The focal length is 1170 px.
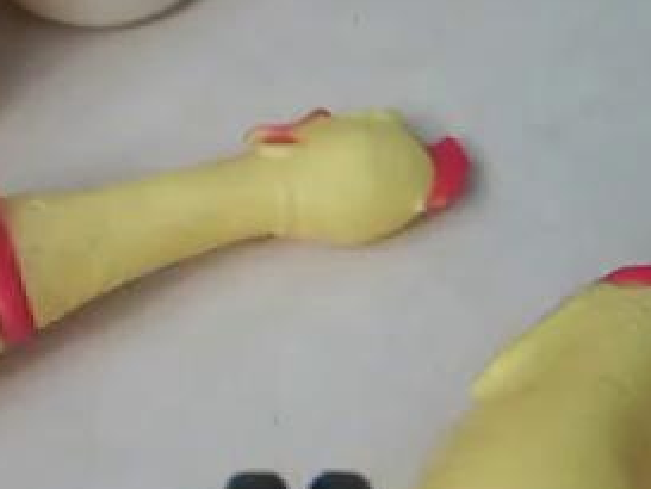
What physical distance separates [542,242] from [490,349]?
1.83 inches

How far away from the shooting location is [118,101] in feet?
1.414

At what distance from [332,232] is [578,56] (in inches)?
5.35

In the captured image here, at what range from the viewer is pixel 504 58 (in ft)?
1.466

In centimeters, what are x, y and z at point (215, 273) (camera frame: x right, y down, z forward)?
(-3.7, 1.0, 39.0)

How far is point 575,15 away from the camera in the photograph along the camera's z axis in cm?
46.0

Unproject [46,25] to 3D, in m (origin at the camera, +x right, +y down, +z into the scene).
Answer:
(-0.108, -0.085, 0.452)

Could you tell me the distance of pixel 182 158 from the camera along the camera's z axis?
41.7 centimetres

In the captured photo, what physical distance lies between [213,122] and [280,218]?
72 mm

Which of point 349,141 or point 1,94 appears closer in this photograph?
point 349,141

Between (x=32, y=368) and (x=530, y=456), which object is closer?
(x=530, y=456)

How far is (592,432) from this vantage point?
28.3 centimetres

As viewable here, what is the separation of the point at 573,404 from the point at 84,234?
0.144 m

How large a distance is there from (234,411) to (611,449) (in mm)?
125

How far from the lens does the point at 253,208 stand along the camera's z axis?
0.365 metres

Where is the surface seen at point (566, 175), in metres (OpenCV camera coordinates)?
(0.085, -0.024, 0.417)

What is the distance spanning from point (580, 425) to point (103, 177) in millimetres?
200

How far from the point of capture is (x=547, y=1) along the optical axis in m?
0.464

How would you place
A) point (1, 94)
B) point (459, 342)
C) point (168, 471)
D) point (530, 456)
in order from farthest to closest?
point (1, 94) → point (459, 342) → point (168, 471) → point (530, 456)

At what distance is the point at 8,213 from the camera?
0.328 metres

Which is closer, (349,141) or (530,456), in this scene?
(530,456)

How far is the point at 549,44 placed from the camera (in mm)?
451

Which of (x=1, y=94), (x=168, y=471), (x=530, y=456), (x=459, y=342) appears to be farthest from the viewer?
(x=1, y=94)
